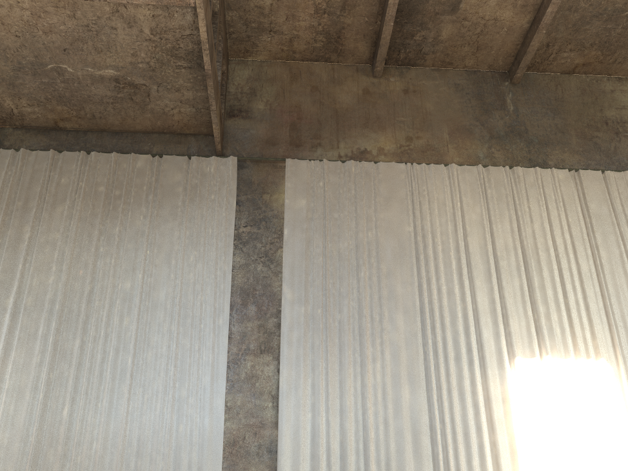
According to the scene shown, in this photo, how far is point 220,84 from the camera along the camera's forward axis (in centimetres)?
1159

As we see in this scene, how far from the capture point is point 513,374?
386 inches

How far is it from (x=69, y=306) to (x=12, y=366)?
1357 millimetres

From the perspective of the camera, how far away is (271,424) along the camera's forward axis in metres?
9.18

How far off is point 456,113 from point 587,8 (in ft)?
10.5

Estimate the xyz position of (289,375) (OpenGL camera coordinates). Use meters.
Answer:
(-0.42, -2.40, -9.48)

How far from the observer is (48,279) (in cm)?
1014

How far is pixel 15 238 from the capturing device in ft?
34.5

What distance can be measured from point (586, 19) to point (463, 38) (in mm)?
2509

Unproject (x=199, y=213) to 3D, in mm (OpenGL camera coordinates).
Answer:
(-2202, 408, -11065)

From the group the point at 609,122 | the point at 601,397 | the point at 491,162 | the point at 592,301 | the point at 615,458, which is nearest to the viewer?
the point at 615,458

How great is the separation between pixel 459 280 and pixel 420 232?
3.94 feet

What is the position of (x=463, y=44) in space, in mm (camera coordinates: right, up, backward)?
(3302, 4151, -13226)

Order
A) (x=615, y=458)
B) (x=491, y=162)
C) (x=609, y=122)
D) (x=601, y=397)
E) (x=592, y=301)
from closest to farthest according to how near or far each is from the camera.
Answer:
(x=615, y=458) → (x=601, y=397) → (x=592, y=301) → (x=491, y=162) → (x=609, y=122)

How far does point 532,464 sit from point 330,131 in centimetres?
770

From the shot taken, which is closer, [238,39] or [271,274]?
[271,274]

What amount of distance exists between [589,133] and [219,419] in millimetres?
10140

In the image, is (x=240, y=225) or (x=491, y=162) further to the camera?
(x=491, y=162)

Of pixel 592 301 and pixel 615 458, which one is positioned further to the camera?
pixel 592 301

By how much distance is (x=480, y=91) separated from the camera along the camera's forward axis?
531 inches

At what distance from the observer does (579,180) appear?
40.0ft

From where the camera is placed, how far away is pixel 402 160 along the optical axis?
12.3 metres

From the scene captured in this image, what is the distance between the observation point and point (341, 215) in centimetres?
1124
